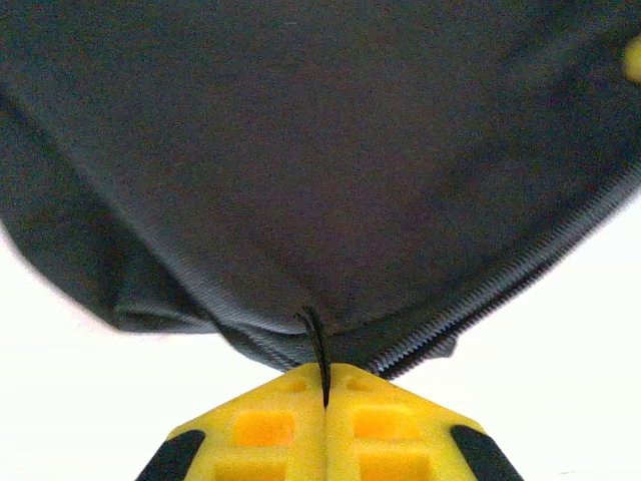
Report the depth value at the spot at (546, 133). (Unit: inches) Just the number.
7

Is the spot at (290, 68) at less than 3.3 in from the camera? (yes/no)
No

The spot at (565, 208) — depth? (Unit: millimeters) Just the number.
156

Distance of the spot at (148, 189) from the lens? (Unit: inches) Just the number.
6

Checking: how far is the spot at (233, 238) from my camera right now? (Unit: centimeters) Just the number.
15

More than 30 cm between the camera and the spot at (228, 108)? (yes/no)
No

